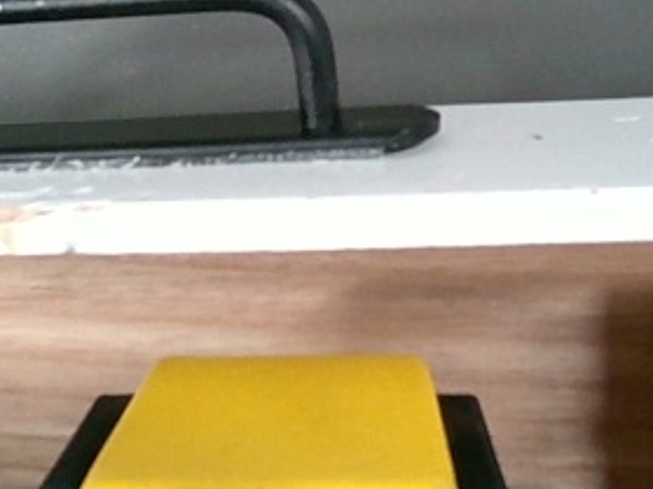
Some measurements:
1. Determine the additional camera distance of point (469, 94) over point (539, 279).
That's about 10.7 centimeters.
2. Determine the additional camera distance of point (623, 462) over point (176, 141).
That's about 5.3 centimeters.
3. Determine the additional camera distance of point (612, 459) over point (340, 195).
That's about 8.1 centimeters.
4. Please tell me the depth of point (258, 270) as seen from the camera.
Somewhere near 22.3 centimeters.
